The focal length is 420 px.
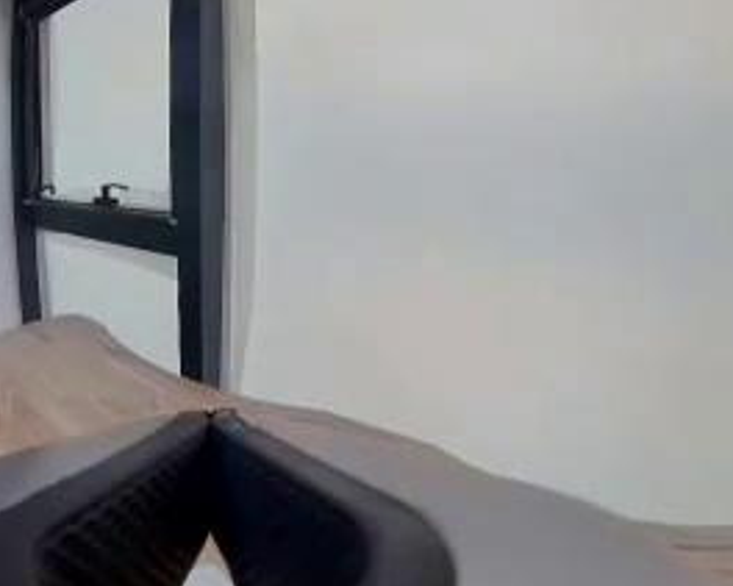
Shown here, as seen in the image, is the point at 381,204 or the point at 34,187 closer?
the point at 381,204

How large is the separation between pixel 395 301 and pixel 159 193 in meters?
0.680

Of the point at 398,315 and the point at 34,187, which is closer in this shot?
the point at 398,315

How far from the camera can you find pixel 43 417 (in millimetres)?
450

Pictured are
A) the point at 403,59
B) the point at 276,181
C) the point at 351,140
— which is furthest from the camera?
the point at 276,181

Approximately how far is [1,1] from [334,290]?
1.532 metres

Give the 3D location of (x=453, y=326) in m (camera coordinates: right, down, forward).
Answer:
(0.167, 0.064, 0.853)

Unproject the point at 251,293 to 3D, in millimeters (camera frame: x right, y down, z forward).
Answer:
(-272, 5, 997)

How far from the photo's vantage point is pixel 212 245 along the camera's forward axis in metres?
0.920

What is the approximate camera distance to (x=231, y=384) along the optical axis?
1.078m

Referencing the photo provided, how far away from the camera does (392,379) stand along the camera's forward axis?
0.927 metres

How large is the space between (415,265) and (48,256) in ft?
4.332

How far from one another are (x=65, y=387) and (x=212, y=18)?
81.6 cm

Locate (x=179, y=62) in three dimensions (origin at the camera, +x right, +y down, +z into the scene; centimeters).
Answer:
(-39.2, -51.3, 77.4)

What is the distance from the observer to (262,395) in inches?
42.16

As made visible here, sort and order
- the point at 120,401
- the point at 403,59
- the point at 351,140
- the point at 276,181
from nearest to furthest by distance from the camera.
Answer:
the point at 120,401 < the point at 403,59 < the point at 351,140 < the point at 276,181

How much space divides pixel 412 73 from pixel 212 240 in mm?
560

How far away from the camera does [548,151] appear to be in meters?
0.710

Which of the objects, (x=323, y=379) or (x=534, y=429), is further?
(x=323, y=379)

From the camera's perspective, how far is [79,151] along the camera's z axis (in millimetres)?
1097

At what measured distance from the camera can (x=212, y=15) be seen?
75.7cm

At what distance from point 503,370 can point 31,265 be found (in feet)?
5.119

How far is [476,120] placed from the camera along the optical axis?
0.731 metres
